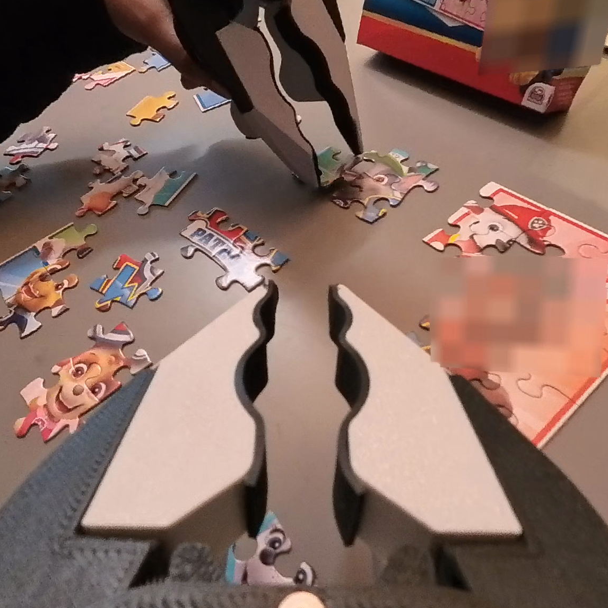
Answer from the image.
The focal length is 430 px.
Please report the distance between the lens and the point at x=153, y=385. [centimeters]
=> Roughly 8.9 cm
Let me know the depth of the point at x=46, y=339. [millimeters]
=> Roughly 257 mm
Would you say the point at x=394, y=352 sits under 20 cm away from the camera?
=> Yes
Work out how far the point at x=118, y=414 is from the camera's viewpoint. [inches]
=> Roughly 3.2 in
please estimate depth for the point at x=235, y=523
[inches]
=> Roughly 2.8 in
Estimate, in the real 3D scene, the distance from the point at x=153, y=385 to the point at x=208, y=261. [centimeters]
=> Roughly 19.5 cm
